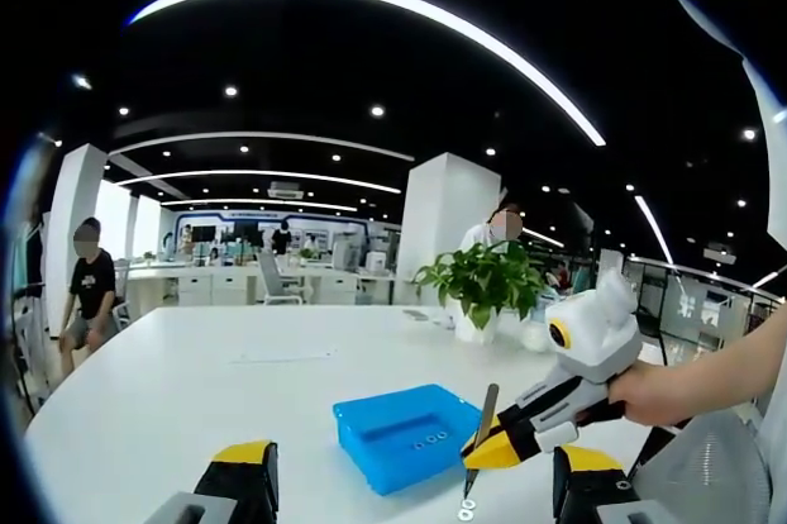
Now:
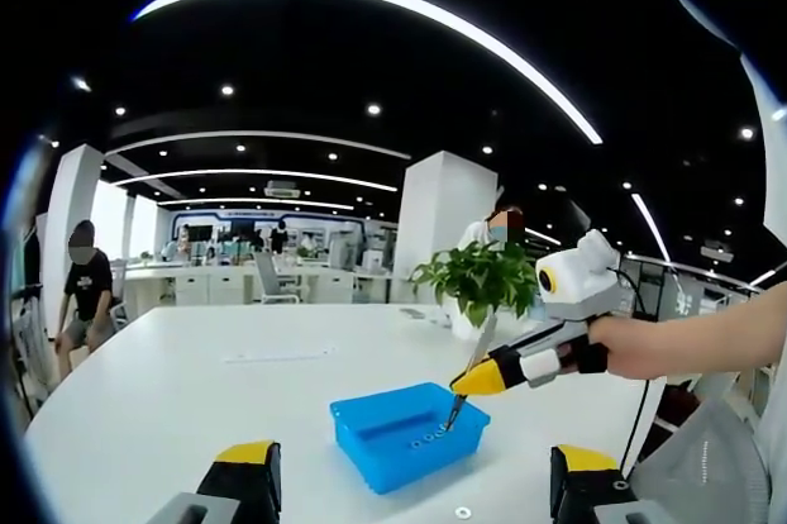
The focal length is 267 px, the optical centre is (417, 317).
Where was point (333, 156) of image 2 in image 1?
[336, 157]
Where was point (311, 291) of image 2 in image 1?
[315, 292]
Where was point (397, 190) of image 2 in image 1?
[401, 192]
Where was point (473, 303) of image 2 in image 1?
[477, 305]
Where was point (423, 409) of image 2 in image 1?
[426, 411]
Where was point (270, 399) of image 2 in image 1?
[272, 399]
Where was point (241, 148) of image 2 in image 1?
[244, 149]
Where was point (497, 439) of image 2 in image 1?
hidden
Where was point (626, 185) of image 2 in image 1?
[629, 187]
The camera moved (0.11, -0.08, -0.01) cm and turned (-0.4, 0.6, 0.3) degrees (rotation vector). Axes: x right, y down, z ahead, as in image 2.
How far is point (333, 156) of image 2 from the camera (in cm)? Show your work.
Same point in image 1: (336, 157)
Lens distortion: too large to triangulate
Estimated depth ~ 363.4 cm
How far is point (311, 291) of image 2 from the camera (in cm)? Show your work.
Same point in image 1: (315, 292)
Lens distortion: small
Corrected for the turn = (315, 292) rotated by (0.4, -0.6, -0.3) degrees = (312, 291)
Disparity in x = 312 - 311 = 1 px, too small to triangulate
Estimated depth ~ 269.5 cm
